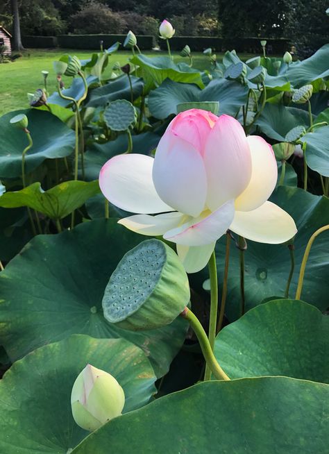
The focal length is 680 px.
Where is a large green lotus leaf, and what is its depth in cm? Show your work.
Location: (193, 94)
Opposite edges: (148, 100), (247, 93)
Span in pixels = √((247 − 148)² + (100 − 93)²) = 99 px
True span ≈ 28.2 cm
Distance from the camera = focal length × true span / span in pixels = 680 × 28.2 / 99 = 193.7 cm
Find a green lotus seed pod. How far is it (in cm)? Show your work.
Location: (146, 288)
Opposite edges: (119, 326), (173, 250)
Span in pixels = √((173 − 119)² + (326 − 250)²) = 93 px
True span ≈ 9.4 cm
Distance from the camera = focal length × true span / span in pixels = 680 × 9.4 / 93 = 68.7 cm
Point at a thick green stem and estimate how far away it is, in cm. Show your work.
Location: (212, 306)
Opposite edges: (209, 378), (213, 250)
Span in pixels = √((213 − 209)² + (378 − 250)²) = 128 px
True span ≈ 15.0 cm
Distance from the camera = focal length × true span / span in pixels = 680 × 15.0 / 128 = 79.7 cm
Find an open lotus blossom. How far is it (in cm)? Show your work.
Location: (199, 187)
Opposite edges: (99, 178), (292, 219)
Span in pixels = √((292 − 99)² + (219 − 178)²) = 197 px
True span ≈ 21.7 cm
Distance from the camera = focal length × true span / span in pixels = 680 × 21.7 / 197 = 74.9 cm
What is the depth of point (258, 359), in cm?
93.7
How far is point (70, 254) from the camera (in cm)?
135.5
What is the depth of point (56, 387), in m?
0.932
